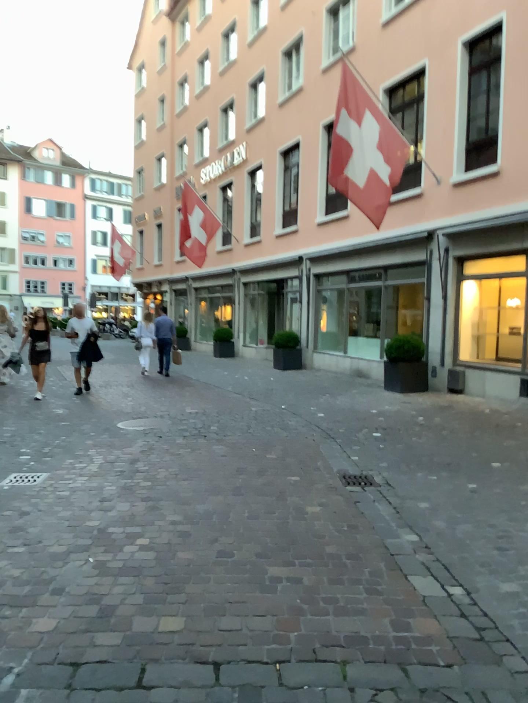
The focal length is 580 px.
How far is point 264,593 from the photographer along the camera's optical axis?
2.80 m

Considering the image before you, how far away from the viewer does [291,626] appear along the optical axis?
2.52m

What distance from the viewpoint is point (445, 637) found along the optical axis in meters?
2.49

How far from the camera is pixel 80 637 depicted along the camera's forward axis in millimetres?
2414

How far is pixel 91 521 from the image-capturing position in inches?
148

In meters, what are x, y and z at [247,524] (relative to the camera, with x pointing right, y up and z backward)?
(-0.10, -1.16, -3.74)

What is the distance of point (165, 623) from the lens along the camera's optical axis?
8.27 ft

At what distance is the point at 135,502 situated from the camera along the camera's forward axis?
4.16 m

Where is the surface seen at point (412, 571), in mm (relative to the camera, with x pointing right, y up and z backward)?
(802, -1220, -3125)

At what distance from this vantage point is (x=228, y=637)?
2426 millimetres

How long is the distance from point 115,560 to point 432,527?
1985 millimetres

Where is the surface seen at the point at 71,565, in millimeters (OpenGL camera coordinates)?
(-1012, -1175, -3082)

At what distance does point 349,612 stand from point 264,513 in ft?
4.48

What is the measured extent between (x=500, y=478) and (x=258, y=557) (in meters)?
2.55

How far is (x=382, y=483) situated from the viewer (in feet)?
15.5
